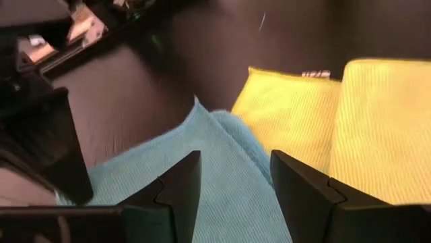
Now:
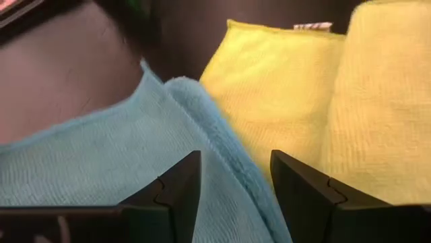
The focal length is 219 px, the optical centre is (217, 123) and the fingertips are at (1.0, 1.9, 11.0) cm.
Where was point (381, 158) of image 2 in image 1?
[374, 176]
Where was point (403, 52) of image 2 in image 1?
[382, 98]
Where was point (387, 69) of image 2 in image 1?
[372, 108]
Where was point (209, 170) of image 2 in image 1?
[251, 185]
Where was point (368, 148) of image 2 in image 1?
[363, 167]
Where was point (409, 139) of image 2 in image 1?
[392, 162]
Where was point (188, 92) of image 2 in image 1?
[229, 121]
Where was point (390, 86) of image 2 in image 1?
[375, 122]
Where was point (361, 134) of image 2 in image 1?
[358, 158]
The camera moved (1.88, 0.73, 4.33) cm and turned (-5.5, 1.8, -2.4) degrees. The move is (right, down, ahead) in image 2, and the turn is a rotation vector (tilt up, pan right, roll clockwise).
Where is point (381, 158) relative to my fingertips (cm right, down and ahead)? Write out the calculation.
Same point in image 1: (374, 176)
Lens distortion: small
With the camera's turn undone = (374, 176) rotated by (5.5, -1.8, 2.4) degrees = (359, 159)
Disparity in x = 359 − 381 = -22 px
Pixels from centre = 359 − 217 = 142 px
Depth = (focal length × move right − pixels from centre × move ahead) / disparity = (219 × 1.88 − 142 × 4.33) / (-22) = (411.72 − 614.86) / (-22) = -203.14 / (-22) = 9.2 cm
Right of the camera = (x − centre x) × depth / focal length = (381 − 217) × 9.2 / 219 = 6.9 cm
Down from the camera = (y − centre y) × depth / focal length = (158 − 123) × 9.2 / 219 = 1.5 cm
From the fingertips = (right, down, depth) − fingertips = (6.9, 1.5, 9.2) − (1.0, 1.9, 11.0) = (5.9, -0.4, -1.8) cm
If I closed now, would that point be between the fingertips? no
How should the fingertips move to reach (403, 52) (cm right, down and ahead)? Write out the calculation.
Same point in image 1: (382, 98)
Lens distortion: small
With the camera's turn undone = (382, 98) rotated by (5.5, -1.8, 2.4) degrees = (375, 84)
Disparity in y = 84 − 52 = 32 px
Pixels from centre = 84 − 123 = -39 px
Depth = (focal length × move down − pixels from centre × move ahead) / disparity = (219 × 0.73 − (-39) × 4.33) / 32 = (159.87 − (-168.87)) / 32 = 328.74 / 32 = 10.3 cm
Right of the camera ≈ 8.9 cm
Down from the camera ≈ -3.4 cm
From the fingertips = (right, down, depth) − fingertips = (8.9, -3.4, 10.3) − (1.0, 1.9, 11.0) = (7.9, -5.3, -0.7) cm
If I closed now, would that point be between the fingertips? no
